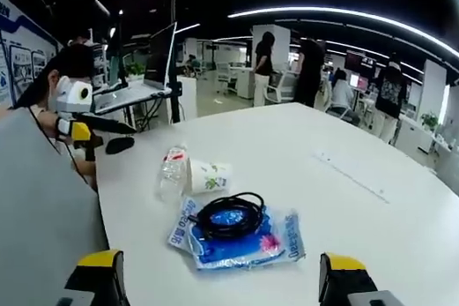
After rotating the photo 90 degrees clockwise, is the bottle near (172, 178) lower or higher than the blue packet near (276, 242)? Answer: higher
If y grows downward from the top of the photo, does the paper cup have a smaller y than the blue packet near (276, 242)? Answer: yes
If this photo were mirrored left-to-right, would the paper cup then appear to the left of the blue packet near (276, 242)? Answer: no
